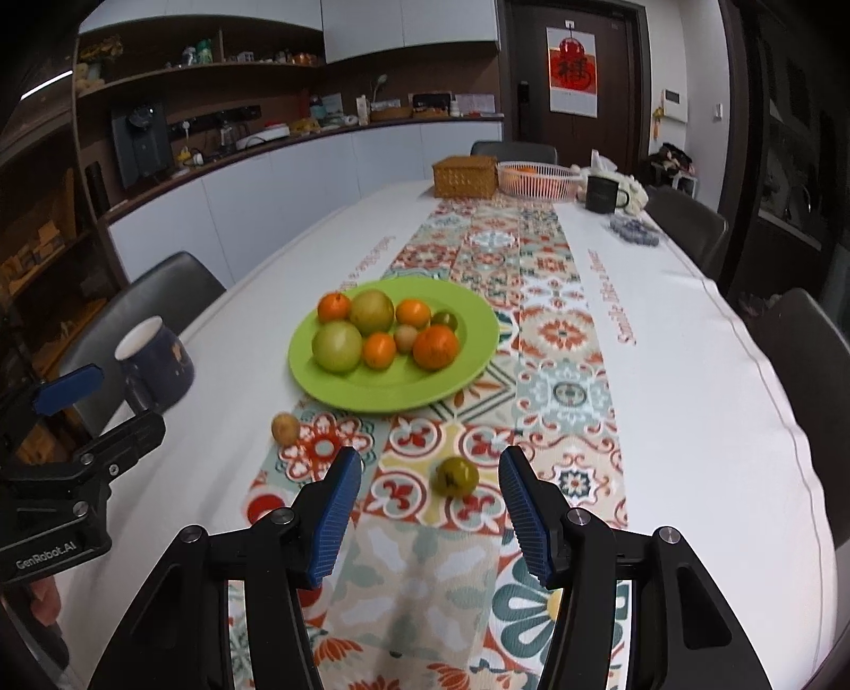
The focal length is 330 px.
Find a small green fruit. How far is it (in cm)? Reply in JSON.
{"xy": [456, 476], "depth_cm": 20.5}
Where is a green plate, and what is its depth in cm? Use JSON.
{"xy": [468, 365], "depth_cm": 29.0}
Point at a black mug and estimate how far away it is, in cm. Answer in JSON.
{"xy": [603, 193], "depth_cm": 66.1}
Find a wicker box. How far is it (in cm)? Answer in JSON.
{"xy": [465, 175], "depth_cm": 75.1}
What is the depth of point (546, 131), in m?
1.705
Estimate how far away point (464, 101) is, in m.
1.535
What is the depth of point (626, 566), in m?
0.062
